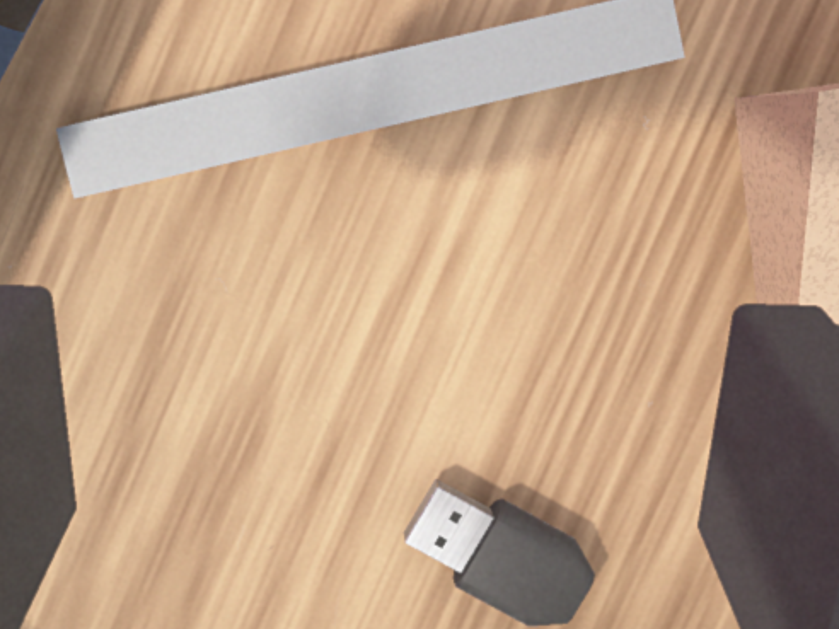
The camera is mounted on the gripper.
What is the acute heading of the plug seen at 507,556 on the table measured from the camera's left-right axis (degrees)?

30°

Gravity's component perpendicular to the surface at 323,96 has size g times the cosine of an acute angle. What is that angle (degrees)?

0°

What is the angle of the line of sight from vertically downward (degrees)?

11°

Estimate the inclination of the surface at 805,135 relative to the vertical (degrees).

1°

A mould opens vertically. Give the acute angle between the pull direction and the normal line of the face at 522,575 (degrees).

0°

